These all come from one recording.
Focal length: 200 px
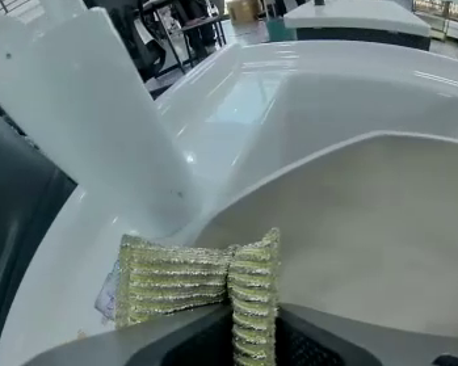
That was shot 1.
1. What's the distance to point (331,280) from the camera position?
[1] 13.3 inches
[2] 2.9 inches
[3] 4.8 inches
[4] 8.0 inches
[3] 4.8 inches
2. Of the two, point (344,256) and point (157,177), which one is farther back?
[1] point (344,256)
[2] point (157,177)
[1] point (344,256)
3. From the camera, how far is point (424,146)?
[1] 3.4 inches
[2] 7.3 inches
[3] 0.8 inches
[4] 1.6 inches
[1] 3.4 inches
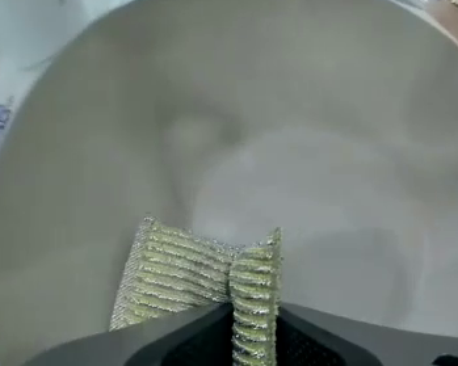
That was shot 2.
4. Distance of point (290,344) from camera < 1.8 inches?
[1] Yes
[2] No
[2] No
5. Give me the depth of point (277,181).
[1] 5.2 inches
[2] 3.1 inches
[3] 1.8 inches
[1] 5.2 inches
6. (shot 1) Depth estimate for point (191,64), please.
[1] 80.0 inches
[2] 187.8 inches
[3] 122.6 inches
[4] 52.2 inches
[1] 80.0 inches
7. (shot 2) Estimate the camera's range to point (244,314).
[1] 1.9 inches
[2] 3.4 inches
[2] 3.4 inches
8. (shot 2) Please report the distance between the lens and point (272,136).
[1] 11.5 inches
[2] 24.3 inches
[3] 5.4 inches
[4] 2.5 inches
[3] 5.4 inches
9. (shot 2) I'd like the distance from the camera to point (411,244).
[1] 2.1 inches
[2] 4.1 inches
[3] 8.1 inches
[2] 4.1 inches
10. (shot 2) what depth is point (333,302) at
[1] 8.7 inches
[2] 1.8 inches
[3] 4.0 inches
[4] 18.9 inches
[3] 4.0 inches
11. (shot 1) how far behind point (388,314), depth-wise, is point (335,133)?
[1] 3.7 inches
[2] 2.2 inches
[1] 3.7 inches
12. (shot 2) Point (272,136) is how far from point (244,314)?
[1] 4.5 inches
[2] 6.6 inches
[1] 4.5 inches
